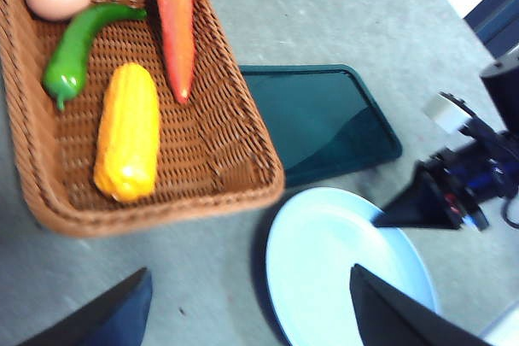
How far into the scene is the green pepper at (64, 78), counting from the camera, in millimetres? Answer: Around 317 mm
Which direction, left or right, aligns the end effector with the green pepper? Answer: Left
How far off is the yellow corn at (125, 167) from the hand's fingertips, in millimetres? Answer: Around 192 mm
